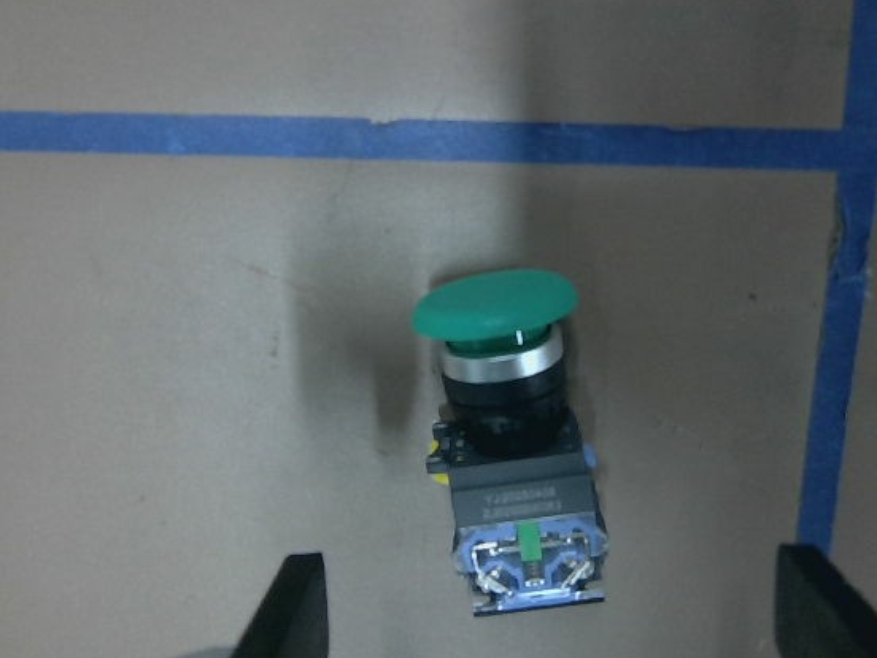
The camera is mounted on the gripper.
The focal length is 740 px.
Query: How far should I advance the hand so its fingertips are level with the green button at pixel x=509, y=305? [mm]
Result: around 9 millimeters
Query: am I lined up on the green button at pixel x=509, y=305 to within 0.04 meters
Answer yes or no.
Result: no
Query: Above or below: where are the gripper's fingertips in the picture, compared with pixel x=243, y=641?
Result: above
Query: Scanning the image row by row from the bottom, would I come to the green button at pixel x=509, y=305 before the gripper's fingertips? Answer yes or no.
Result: no
